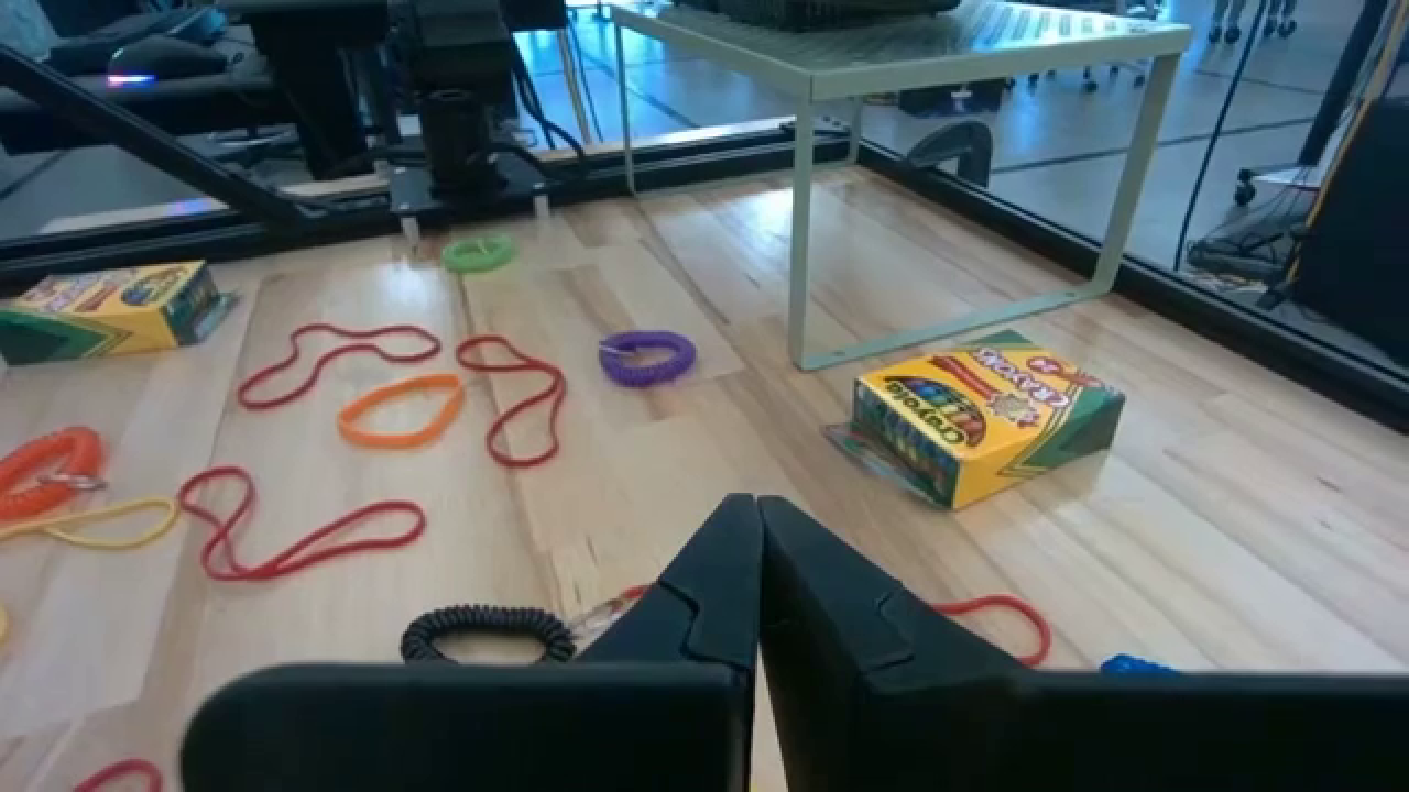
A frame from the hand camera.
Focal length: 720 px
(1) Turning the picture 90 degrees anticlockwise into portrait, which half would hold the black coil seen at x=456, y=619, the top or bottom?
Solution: Bottom
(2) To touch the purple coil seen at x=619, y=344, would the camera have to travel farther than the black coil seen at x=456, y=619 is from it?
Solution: Yes
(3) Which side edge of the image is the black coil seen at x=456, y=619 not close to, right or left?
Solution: Right
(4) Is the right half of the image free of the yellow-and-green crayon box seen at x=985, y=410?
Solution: No
